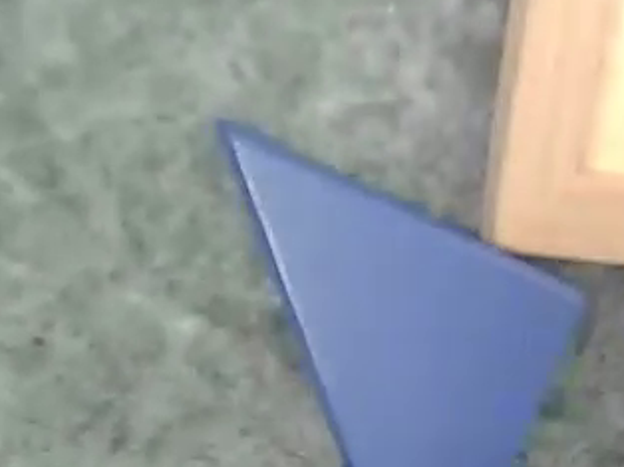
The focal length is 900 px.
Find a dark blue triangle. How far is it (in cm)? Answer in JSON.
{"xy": [402, 309], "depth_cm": 11.1}
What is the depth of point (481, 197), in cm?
12.0
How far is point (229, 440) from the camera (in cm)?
12.9
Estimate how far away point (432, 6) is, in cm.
10.9
